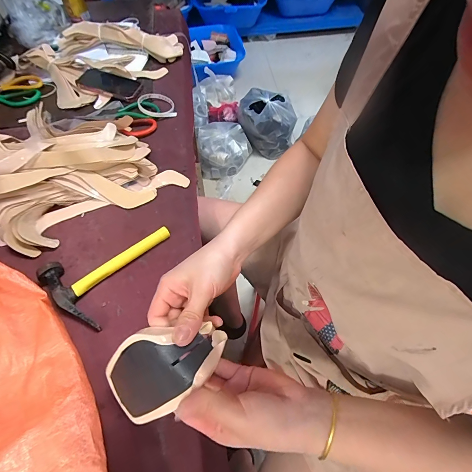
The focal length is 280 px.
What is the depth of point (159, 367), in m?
0.27
